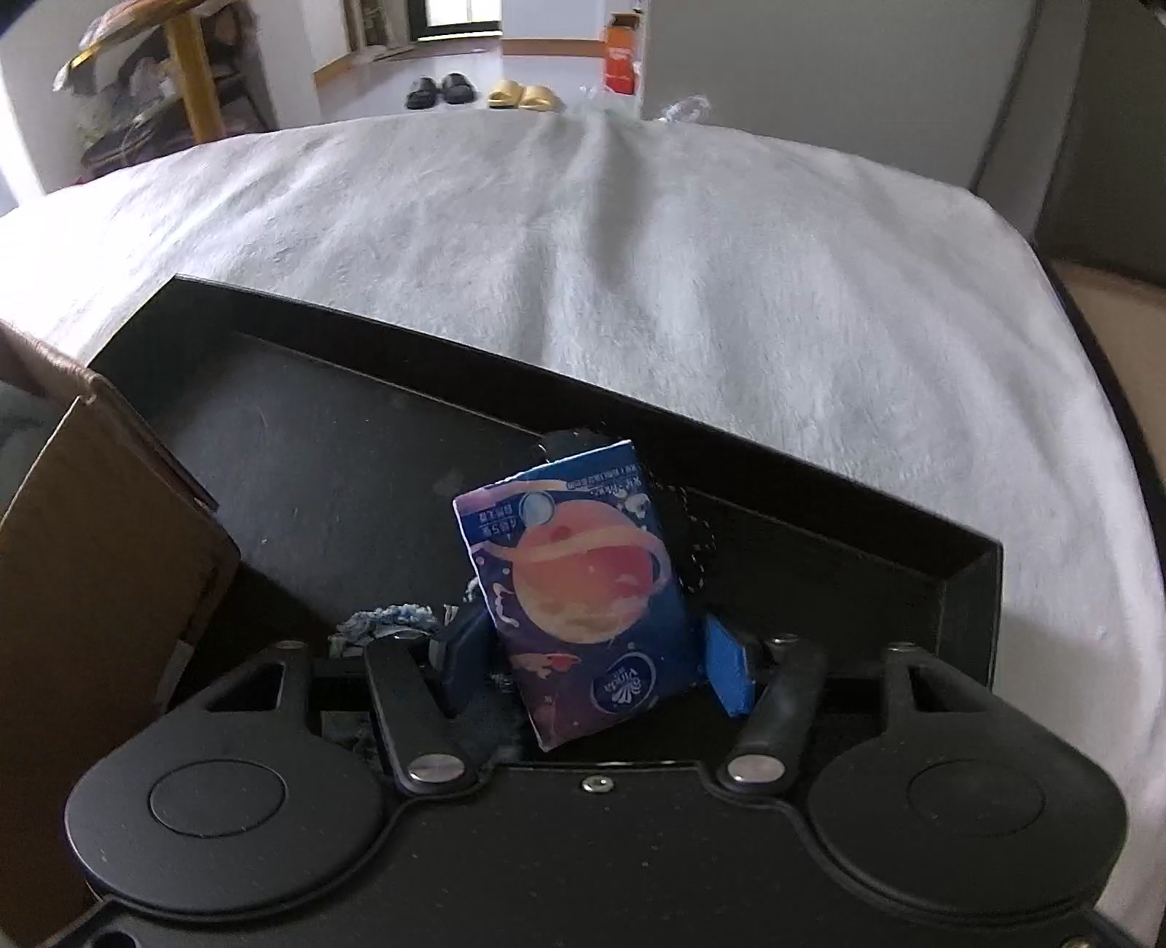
<question>is the blue picture packet over 0.017 m wide</question>
<answer>yes</answer>
<question>What's the distance from my viewpoint to the black tray?</question>
<answer>0.191 m</answer>
<question>How long is the blue picture packet, measured along its longest visible side?</question>
<answer>0.061 m</answer>
<question>Give the depth of the blue picture packet relative to the camera.</question>
<answer>0.118 m</answer>
